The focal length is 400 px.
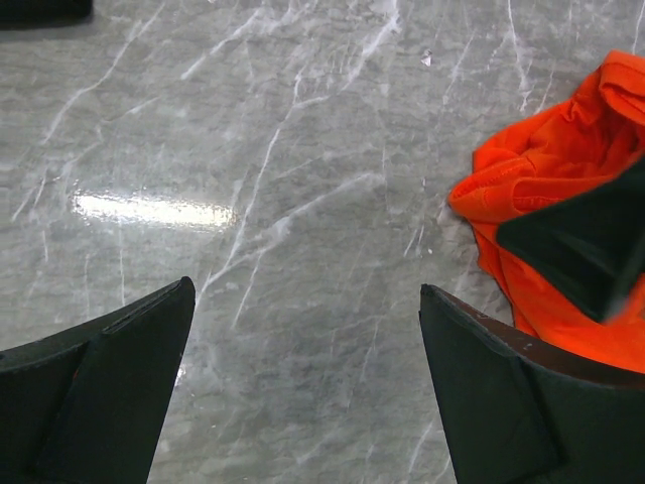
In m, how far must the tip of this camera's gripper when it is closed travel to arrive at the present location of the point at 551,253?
0.14

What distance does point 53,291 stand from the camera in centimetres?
26.0

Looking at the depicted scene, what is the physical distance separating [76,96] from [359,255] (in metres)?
0.23

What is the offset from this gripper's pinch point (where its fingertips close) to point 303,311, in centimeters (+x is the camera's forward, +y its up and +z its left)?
(14.4, -3.2, 0.7)

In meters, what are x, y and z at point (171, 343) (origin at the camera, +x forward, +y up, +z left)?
(0.129, -0.032, 0.049)

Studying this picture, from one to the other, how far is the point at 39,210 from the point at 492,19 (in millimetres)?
390

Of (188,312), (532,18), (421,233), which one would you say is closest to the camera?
(188,312)

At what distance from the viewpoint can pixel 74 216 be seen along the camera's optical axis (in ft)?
0.87

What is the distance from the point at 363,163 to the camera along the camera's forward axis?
0.31 metres

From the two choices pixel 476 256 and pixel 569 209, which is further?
pixel 476 256

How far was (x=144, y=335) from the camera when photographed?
0.360 ft

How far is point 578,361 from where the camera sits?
3.07 inches

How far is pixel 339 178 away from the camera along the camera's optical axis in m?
0.30

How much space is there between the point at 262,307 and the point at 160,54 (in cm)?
19.7

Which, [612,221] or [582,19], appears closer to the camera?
[612,221]

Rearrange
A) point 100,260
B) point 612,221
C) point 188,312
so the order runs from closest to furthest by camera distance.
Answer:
point 188,312, point 612,221, point 100,260

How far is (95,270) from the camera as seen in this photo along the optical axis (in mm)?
266

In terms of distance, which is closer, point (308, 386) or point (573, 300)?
point (573, 300)

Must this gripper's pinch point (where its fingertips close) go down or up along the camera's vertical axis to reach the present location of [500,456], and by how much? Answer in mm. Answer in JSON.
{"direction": "down", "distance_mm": 27}

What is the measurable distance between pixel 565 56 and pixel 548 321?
242 mm

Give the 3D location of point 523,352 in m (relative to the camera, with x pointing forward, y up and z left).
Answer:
(0.083, -0.023, -0.043)

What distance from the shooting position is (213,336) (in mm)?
279

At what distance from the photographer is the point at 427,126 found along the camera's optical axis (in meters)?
0.32

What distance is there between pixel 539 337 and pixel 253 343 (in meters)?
0.22

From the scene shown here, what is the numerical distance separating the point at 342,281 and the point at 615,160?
25.0 centimetres

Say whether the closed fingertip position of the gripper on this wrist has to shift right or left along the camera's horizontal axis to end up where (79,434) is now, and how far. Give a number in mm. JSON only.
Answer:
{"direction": "left", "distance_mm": 44}

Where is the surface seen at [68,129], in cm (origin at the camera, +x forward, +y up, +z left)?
(26.8, 7.9, 17.4)
